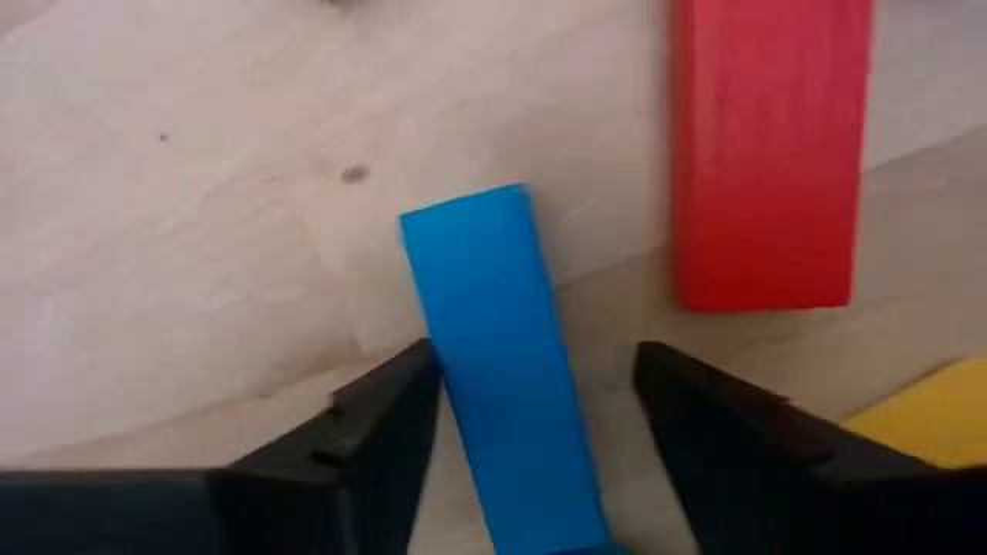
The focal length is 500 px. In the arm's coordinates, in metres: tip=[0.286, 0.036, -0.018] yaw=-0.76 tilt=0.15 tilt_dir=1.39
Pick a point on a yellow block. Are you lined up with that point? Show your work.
Yellow block: pixel (926, 432)
Going straight down, the gripper lands at: (544, 369)
Error right in the image ≈ 0.071 m
Error up in the image ≈ -0.005 m
Image right, in the arm's axes = (cos(yaw), sin(yaw)) = (cos(-0.76), sin(-0.76)) = (0.725, -0.689)
Image up, in the arm's axes = (-sin(yaw), cos(yaw)) = (0.689, 0.725)
Move = error right × image right + error up × image up = 0.071 × (0.725, -0.689) + (-0.005) × (0.689, 0.725) = (0.048, -0.053) m
New position = tip + move = (0.286, 0.036) + (0.048, -0.053) = (0.334, -0.017) m
Distance to move = √(0.048² + (-0.053)²) = 0.072 m
Lined up (within 0.02 m)? 0.072 ≥ 0.02, so no
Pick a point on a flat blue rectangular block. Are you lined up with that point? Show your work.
Flat blue rectangular block: pixel (505, 370)
Going straight down, the gripper lands at: (544, 369)
Error right in the image ≈ -0.008 m
Error up in the image ≈ 0.009 m
Image right, in the arm's axes = (cos(yaw), sin(yaw)) = (cos(-0.76), sin(-0.76)) = (0.725, -0.689)
Image up, in the arm's axes = (-sin(yaw), cos(yaw)) = (0.689, 0.725)
Move = error right × image right + error up × image up = -0.008 × (0.725, -0.689) + 0.009 × (0.689, 0.725) = (0.000, 0.012) m
New position = tip + move = (0.286, 0.036) + (0.000, 0.012) = (0.286, 0.048) m
Distance to move = √(0.000² + 0.012²) = 0.012 m
Lined up (within 0.02 m)? 0.012 < 0.02, so yes
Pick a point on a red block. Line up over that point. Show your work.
Red block: pixel (765, 147)
Going straight down, the gripper lands at: (544, 369)
Error right in the image ≈ 0.033 m
Error up in the image ≈ 0.047 m
Image right, in the arm's axes = (cos(yaw), sin(yaw)) = (cos(-0.76), sin(-0.76)) = (0.725, -0.689)
Image up, in the arm's axes = (-sin(yaw), cos(yaw)) = (0.689, 0.725)
Move = error right × image right + error up × image up = 0.033 × (0.725, -0.689) + 0.047 × (0.689, 0.725) = (0.056, 0.011) m
New position = tip + move = (0.286, 0.036) + (0.056, 0.011) = (0.342, 0.047) m
Distance to move = √(0.056² + 0.011²) = 0.057 m
Lined up before the move (within 0.02 m)? 0.057 ≥ 0.02, so no
